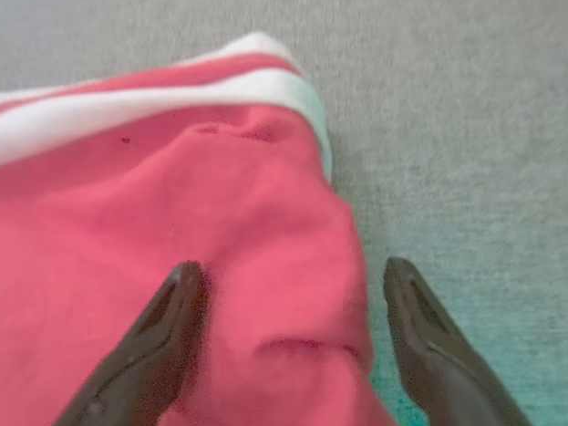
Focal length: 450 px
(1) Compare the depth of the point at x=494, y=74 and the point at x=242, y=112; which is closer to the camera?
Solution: point at x=242, y=112
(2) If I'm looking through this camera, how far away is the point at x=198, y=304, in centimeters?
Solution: 9.6
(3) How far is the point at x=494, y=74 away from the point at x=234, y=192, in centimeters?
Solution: 9.7
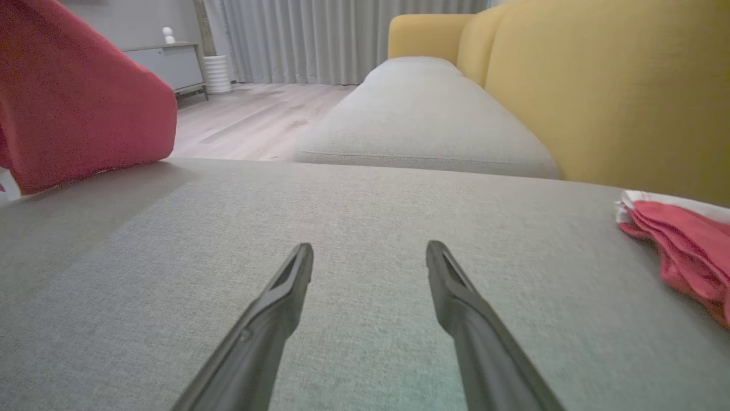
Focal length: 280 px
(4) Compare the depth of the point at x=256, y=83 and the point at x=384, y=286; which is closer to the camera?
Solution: point at x=384, y=286
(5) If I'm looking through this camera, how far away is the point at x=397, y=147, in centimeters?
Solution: 56.2
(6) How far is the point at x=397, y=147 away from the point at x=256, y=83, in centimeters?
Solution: 381.2
